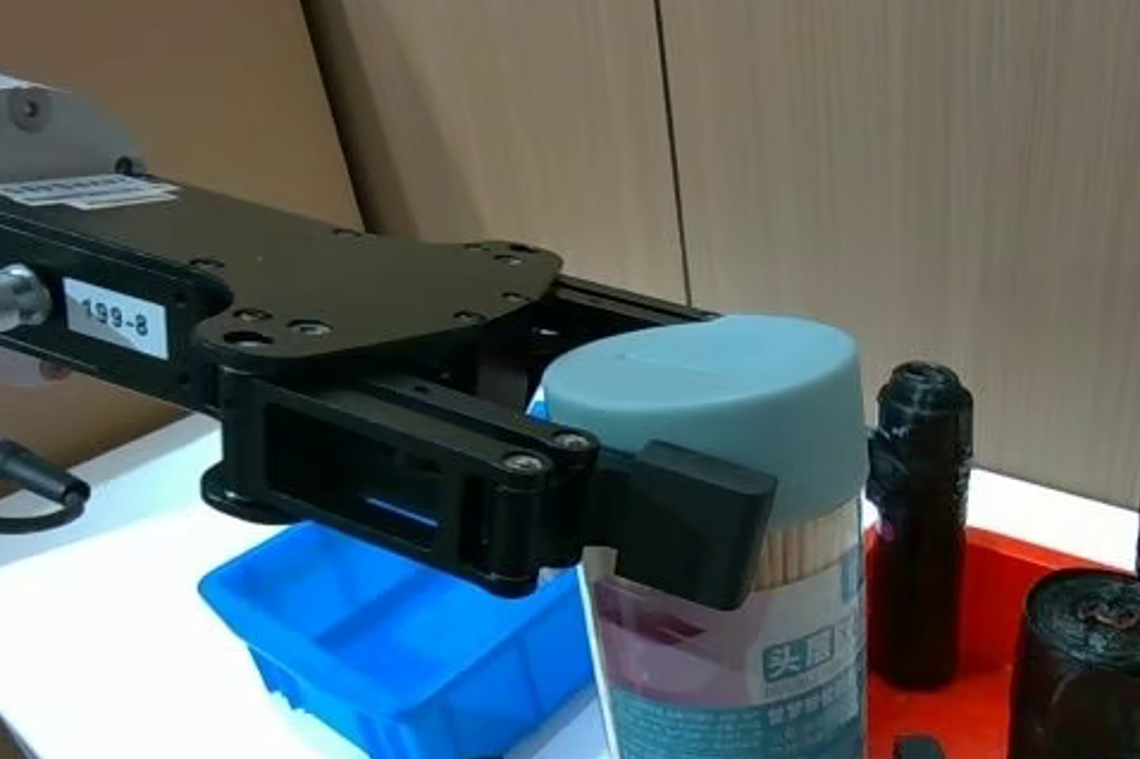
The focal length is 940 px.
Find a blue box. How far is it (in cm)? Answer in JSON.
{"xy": [351, 628], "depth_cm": 55.3}
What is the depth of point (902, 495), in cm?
40.8
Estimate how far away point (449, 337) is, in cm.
14.6
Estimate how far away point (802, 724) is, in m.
0.150
